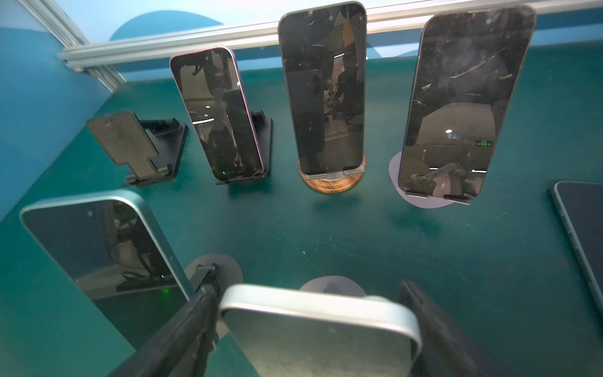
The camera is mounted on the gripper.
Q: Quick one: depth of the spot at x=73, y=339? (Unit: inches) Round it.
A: 9 in.
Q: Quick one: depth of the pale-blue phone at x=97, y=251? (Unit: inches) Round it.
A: 5 in.
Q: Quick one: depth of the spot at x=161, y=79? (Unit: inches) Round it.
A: 20 in.
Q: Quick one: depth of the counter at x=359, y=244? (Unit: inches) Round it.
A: 9 in.
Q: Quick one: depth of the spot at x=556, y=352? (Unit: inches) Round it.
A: 7 in.
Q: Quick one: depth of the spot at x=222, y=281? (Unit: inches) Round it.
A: 9 in.
